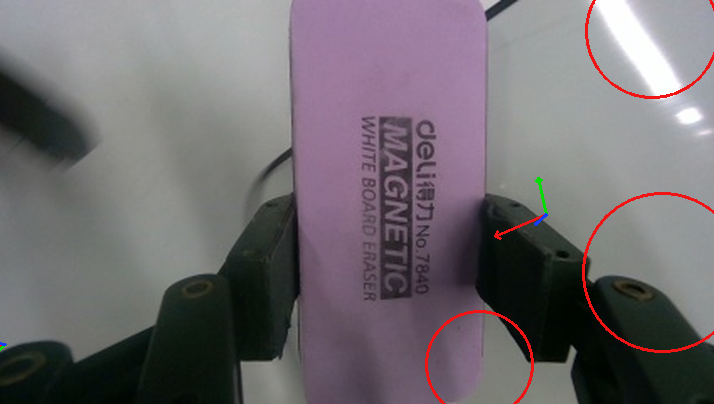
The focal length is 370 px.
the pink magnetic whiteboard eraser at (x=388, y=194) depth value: 0.09 m.
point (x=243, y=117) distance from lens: 0.20 m.
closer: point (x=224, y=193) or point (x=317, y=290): Point (x=317, y=290).
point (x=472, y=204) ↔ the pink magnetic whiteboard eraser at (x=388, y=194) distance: 0.02 m.
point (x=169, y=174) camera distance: 0.18 m.
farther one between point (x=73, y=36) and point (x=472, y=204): Point (x=73, y=36).
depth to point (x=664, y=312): 0.06 m.
